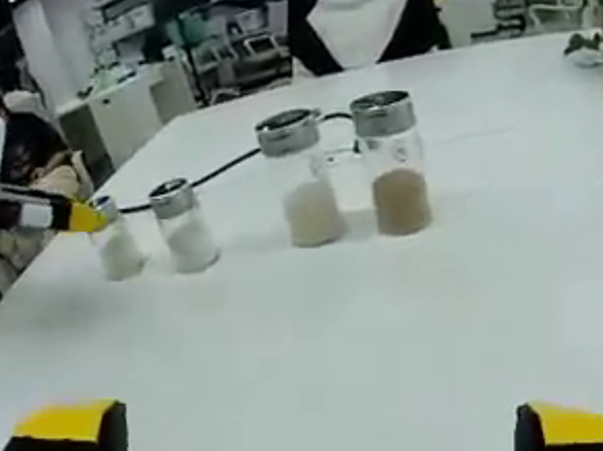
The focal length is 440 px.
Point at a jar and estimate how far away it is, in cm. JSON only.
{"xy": [382, 116], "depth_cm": 35.2}
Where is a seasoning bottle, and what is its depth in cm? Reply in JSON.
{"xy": [175, 205], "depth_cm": 40.4}
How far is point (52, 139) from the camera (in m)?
2.05
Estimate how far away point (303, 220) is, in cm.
41.3
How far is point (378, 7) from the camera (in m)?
1.14
